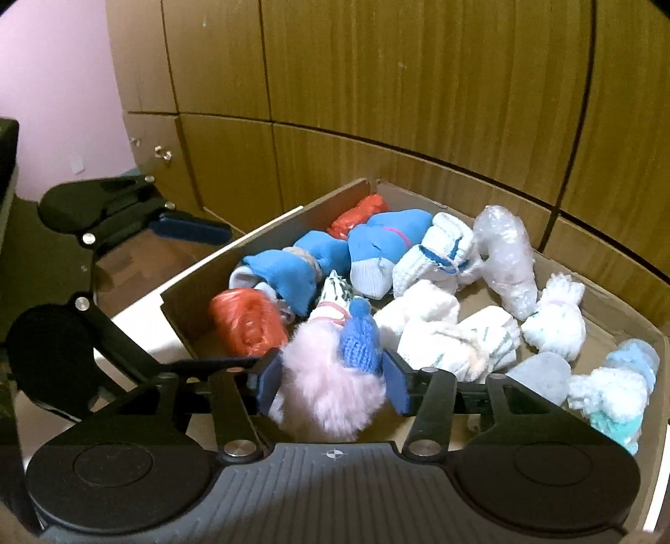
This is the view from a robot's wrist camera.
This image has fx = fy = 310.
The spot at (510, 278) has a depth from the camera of 0.196 meters.
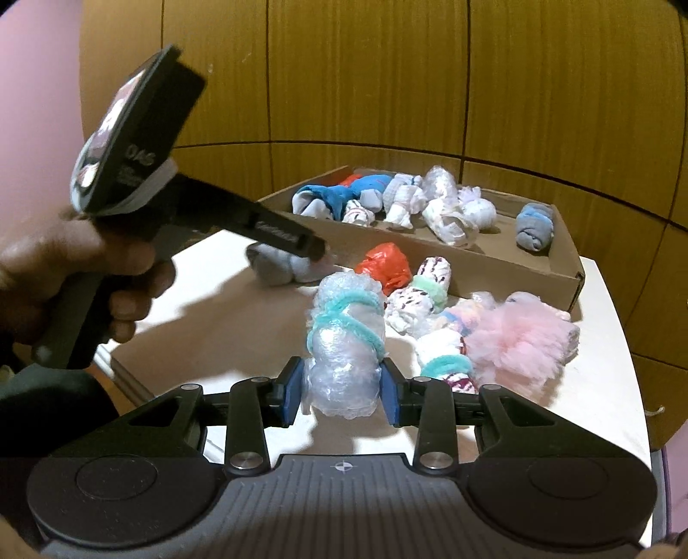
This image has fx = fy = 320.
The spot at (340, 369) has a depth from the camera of 0.118 meters.
